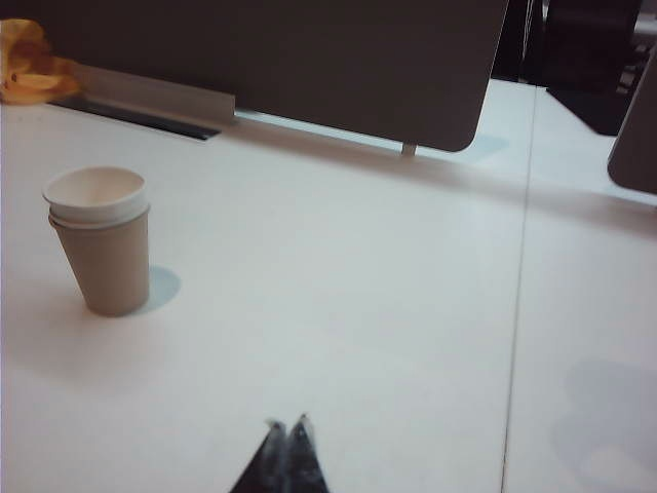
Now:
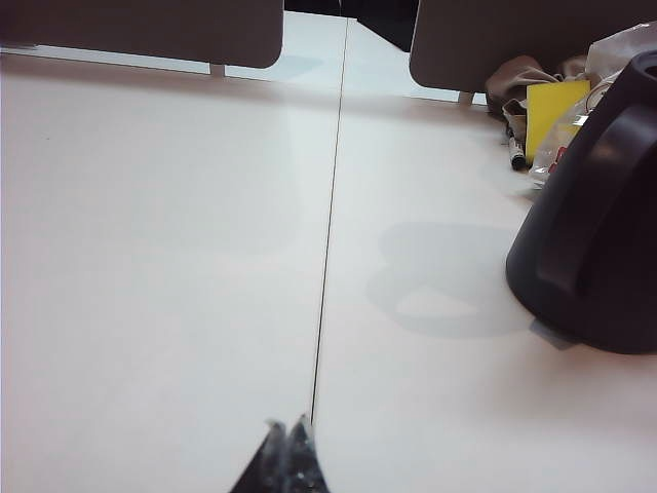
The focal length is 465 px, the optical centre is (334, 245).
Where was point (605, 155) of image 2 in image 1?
out of view
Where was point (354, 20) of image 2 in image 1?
[543, 89]
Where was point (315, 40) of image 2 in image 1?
[502, 115]
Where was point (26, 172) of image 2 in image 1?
[258, 244]
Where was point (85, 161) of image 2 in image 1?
[302, 240]
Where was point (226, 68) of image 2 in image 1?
[417, 148]
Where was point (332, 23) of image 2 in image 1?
[519, 93]
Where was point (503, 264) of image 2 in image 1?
out of view
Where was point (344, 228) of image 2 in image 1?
[529, 353]
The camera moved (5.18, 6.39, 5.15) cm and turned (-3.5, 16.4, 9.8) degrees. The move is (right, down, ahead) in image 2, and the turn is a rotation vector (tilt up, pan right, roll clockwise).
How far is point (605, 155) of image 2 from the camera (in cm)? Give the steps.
Same point in image 1: out of view, so can't triangulate
Depth by eye ≈ 25.9 cm
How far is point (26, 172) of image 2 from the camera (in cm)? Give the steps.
Same point in image 1: (258, 244)
Lens distortion: small
Without the rotation = (258, 244) rotated by (3.5, -16.4, -9.8) degrees = (109, 240)
Disparity in x = 109 - 26 = 83 px
Pixels from centre = 109 - 334 = -225 px
Depth = (focal length * move right - pixels from centre * move ahead) / disparity = (465 * 5.18 - (-225) * 5.15) / 83 = (2408.7 - (-1158.75)) / 83 = 3567.45 / 83 = 43.0 cm
